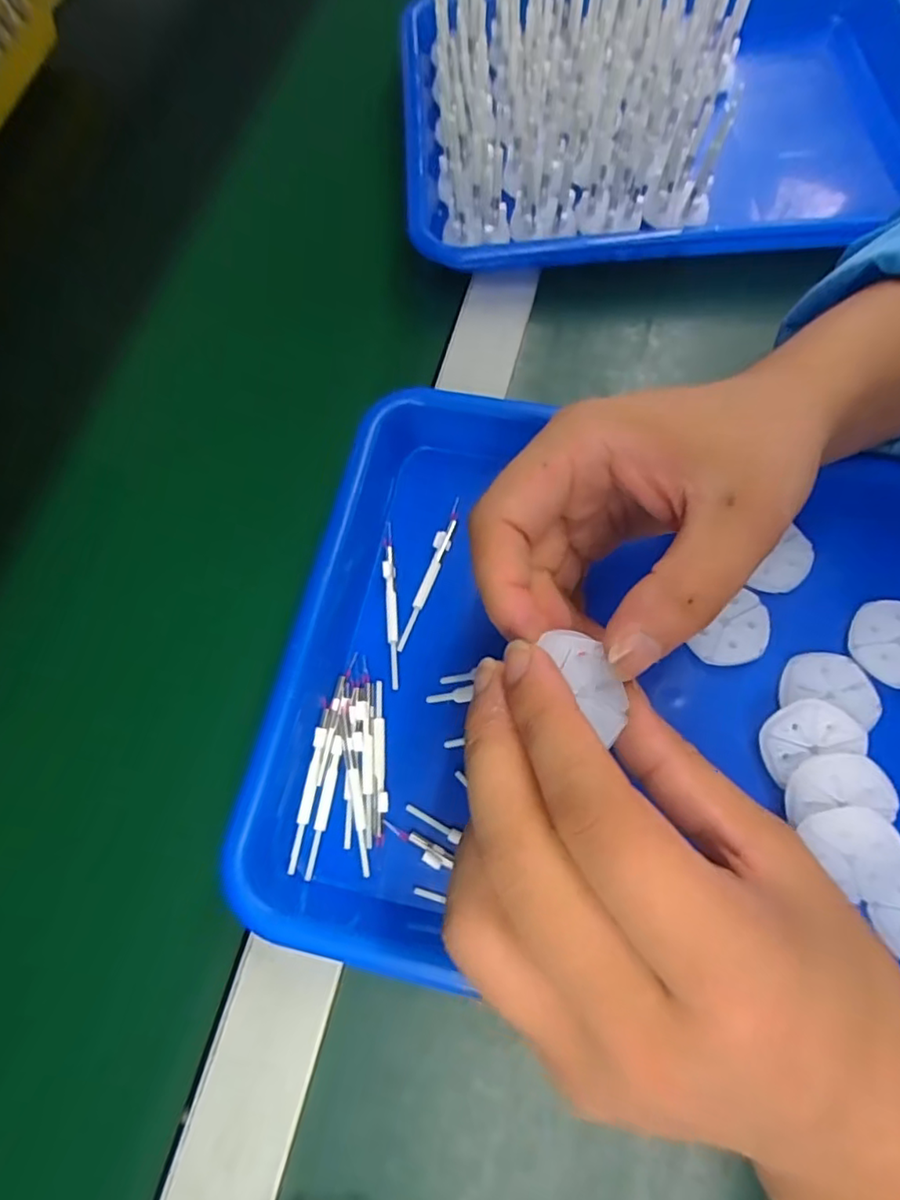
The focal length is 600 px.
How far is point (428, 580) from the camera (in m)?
0.280
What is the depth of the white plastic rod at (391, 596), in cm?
27.9
